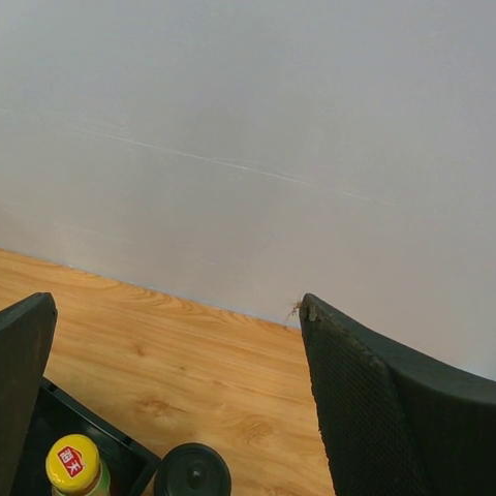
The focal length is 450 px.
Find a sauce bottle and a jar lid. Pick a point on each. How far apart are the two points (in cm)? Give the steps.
Sauce bottle: at (76, 470), depth ≈ 27.9 cm
Jar lid: at (192, 470), depth ≈ 35.7 cm
Offset in the image plane ≈ 8.3 cm
Depth offset = 35.7 − 27.9 = 7.8 cm
Straight-line distance = √(offset in the image plane² + depth offset²) = √(8.3² + 7.8²) = 11.4 cm
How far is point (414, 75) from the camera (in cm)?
31.5
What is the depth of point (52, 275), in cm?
59.8
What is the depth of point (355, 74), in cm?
32.5
